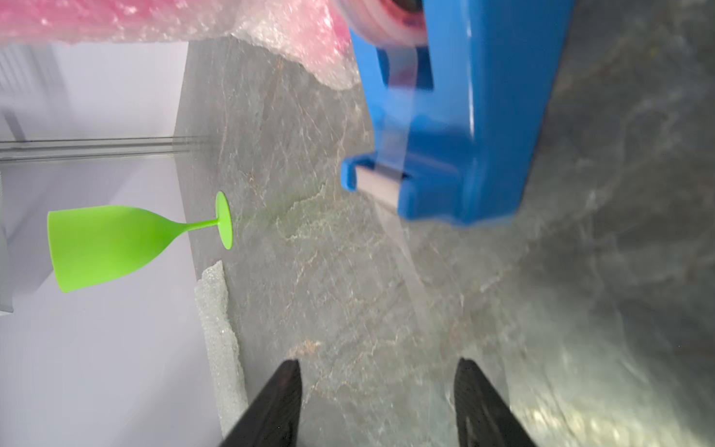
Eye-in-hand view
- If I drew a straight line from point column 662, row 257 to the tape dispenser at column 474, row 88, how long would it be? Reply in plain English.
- The 3D distance between point column 662, row 257 and the tape dispenser at column 474, row 88 comes to 6 cm.
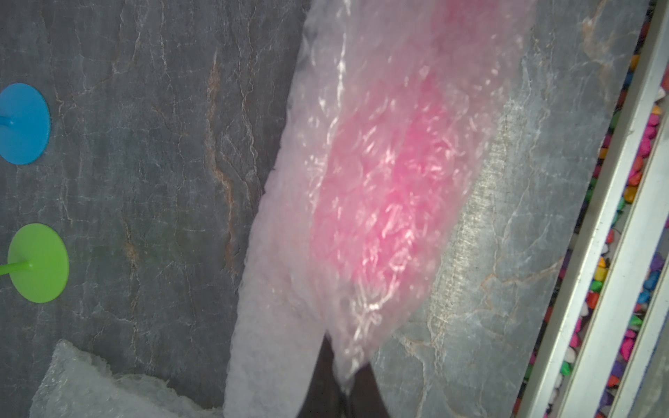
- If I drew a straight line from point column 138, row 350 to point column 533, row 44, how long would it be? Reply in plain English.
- The 3D distance between point column 138, row 350 and point column 533, row 44 comes to 40 cm.
